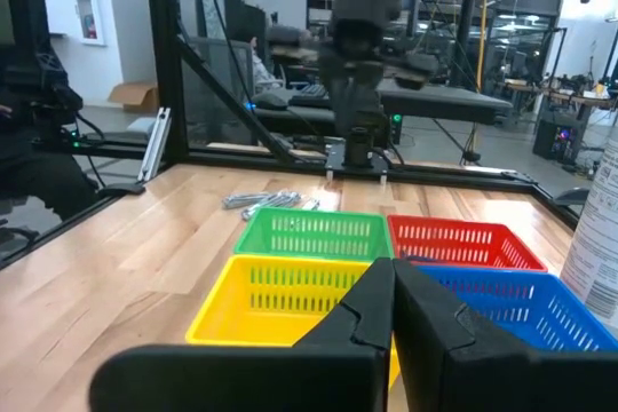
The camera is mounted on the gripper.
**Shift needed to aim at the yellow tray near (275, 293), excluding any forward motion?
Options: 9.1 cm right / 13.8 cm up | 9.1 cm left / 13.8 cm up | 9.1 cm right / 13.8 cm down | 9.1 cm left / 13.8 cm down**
9.1 cm left / 13.8 cm down

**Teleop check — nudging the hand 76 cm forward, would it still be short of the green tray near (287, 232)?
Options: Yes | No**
No

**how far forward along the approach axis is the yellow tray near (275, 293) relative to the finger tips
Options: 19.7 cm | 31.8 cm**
19.7 cm

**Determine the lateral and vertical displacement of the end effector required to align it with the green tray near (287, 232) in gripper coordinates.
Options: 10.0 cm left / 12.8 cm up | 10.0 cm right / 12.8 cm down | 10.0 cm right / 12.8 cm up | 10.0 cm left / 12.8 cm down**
10.0 cm left / 12.8 cm down

